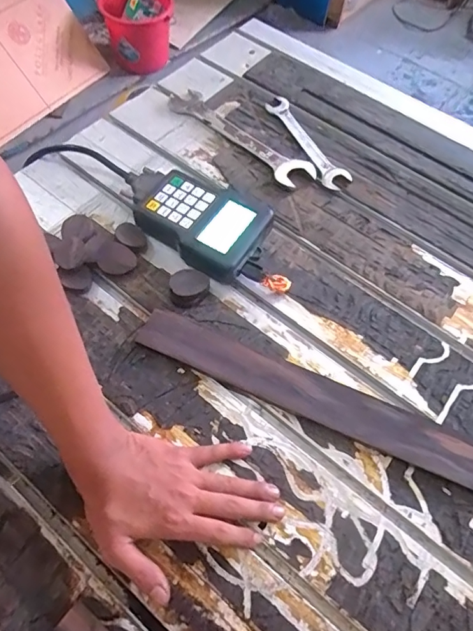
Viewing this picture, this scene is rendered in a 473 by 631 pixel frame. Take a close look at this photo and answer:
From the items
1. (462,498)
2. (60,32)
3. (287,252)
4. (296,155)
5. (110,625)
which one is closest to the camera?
(110,625)

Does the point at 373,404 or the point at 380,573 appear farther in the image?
the point at 373,404

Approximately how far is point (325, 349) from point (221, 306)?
12.6 cm

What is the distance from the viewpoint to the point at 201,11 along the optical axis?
204.5cm

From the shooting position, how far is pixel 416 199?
0.609 m

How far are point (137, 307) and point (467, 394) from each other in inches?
14.68

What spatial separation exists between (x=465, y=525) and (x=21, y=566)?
396 mm

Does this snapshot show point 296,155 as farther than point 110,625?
Yes

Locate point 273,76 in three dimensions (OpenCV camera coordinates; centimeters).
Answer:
(5.9, -38.4, 72.7)

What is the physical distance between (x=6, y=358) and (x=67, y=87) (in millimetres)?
1741

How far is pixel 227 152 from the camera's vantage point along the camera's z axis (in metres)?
0.642

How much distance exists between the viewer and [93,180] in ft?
1.984

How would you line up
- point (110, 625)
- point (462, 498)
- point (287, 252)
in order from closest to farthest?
point (110, 625), point (462, 498), point (287, 252)

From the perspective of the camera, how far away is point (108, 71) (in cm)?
179.9

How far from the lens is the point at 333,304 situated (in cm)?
52.4

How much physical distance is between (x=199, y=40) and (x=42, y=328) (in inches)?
81.40

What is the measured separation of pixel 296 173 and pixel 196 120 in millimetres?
180

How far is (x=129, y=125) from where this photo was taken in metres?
0.673

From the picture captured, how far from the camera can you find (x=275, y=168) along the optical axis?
61.9 cm

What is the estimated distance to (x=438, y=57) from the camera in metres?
2.099

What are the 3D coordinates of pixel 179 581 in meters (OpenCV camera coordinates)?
(-0.049, 0.228, 0.387)

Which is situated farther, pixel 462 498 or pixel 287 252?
pixel 287 252

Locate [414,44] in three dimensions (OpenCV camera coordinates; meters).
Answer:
(0.847, -1.291, 2.156)
